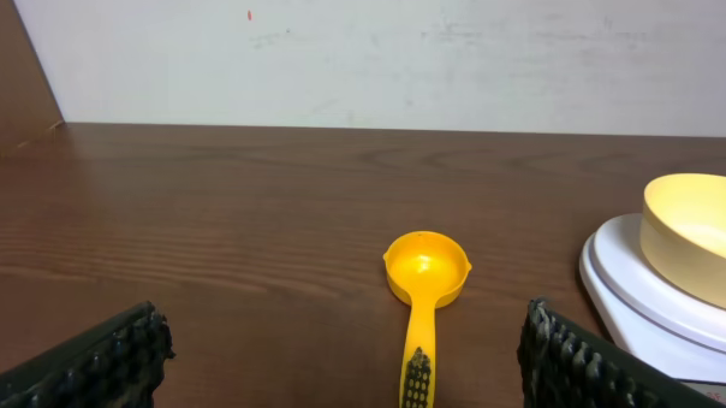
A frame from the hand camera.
(1) Moving the scale at pixel [665, 325] the least distance sideways to touch a side border, which border, left or right, would it touch?
Solution: right
(2) Drag the bowl at pixel [700, 213] horizontally toward the nearest side edge of the frame. Which of its sides is at the back, right or left?
Solution: left
